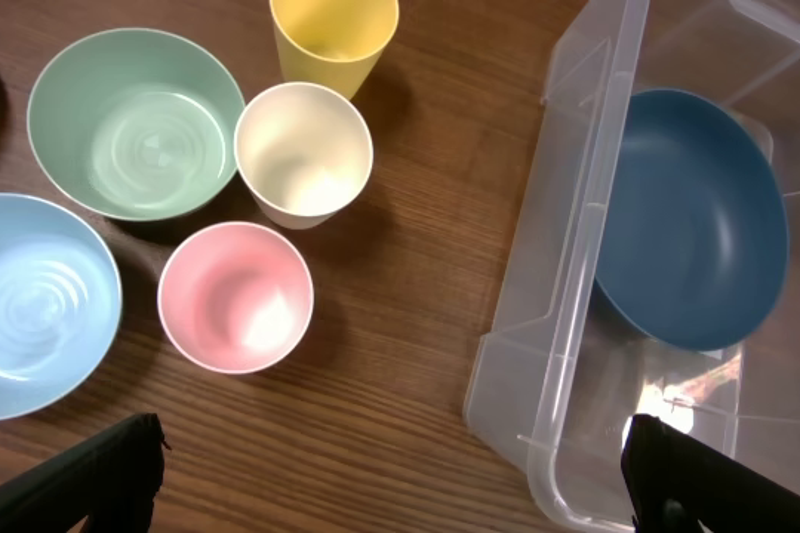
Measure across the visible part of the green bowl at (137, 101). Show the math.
True size ≈ 11.7 cm
Edge pixels: (122, 218), (145, 28)
Apparent size = √((145 - 122)² + (218 - 28)²) = 191 px
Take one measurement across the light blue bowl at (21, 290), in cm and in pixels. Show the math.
True size ≈ 11.8 cm
Edge pixels: (21, 196), (21, 415)
Apparent size = 415 - 196 = 219 px
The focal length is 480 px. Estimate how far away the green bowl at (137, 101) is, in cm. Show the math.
Depth = focal length · true size / apparent size = 480 · 11.7 / 191 = 29.4 cm
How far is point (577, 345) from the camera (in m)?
0.231
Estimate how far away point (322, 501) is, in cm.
31.7
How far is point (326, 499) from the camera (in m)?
0.318
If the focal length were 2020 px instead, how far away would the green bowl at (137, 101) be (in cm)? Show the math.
Depth = focal length · true size / apparent size = 2020 · 11.7 / 191 = 123.7 cm
